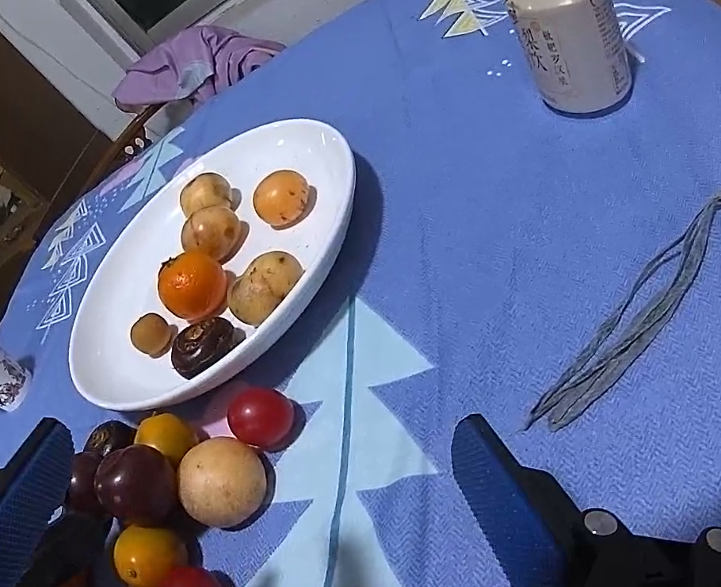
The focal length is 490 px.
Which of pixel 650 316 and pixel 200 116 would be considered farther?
pixel 200 116

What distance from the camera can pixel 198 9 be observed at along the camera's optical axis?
127.9 cm

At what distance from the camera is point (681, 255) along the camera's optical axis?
181mm

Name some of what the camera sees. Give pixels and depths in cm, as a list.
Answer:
- plate (102, 370): 31.1 cm

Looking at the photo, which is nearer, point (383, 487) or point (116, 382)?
point (383, 487)

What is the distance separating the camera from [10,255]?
1.063 metres

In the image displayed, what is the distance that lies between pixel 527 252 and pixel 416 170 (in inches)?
4.28

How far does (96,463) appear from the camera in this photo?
0.767 feet

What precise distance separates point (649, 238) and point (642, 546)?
169 millimetres

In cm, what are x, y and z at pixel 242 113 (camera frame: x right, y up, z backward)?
(-12.7, 20.1, -50.8)

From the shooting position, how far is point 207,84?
1.036 m

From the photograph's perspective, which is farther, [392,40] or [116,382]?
[392,40]

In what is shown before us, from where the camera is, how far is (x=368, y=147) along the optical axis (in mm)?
353

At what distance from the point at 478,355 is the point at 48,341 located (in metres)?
0.459

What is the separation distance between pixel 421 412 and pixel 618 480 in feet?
0.300

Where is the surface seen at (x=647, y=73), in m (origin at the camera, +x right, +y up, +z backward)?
(0.189, 0.133, -0.247)

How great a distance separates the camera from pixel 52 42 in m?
1.140

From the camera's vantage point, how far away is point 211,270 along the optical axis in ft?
0.977
